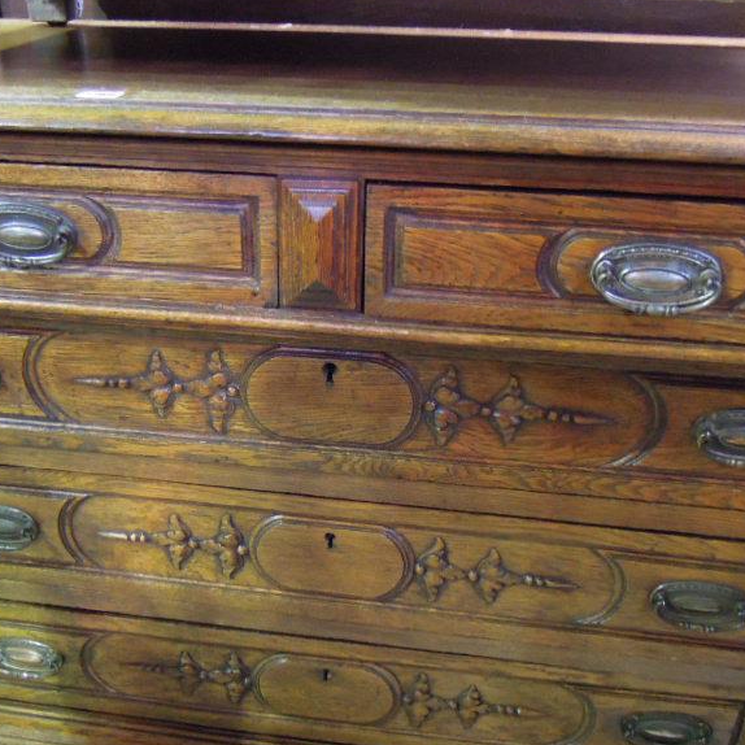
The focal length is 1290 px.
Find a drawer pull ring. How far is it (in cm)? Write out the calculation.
Position in the image: (657, 278)
Edges: (589, 274), (722, 280)
Span in the image = √((722 - 589)² + (280 - 274)²) = 133 px
Actual span ≈ 10.9 cm
Depth = focal length × actual span / span in the image = 1290 × 10.9 / 133 = 105.7 cm
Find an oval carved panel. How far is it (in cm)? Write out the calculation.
Position in the image: (341, 692)
Edges: (82, 659), (592, 719)
Span in the image = √((592 - 82)² + (719 - 659)²) = 514 px
Actual span ≈ 56.7 cm
Depth = focal length × actual span / span in the image = 1290 × 56.7 / 514 = 142.3 cm
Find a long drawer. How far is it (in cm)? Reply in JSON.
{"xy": [391, 417], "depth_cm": 121.1}
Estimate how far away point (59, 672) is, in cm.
149.6
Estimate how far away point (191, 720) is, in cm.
150.3
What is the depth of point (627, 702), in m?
1.351
